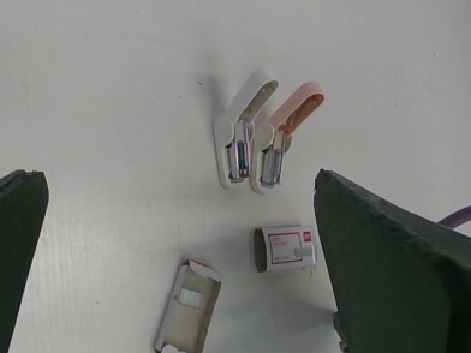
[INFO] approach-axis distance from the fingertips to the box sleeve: 0.107 metres
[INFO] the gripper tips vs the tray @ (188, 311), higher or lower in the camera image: Higher
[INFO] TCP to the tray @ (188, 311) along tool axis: 0.042 metres
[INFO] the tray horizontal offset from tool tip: Right 0.009 metres
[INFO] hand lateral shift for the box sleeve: Right 0.099 metres
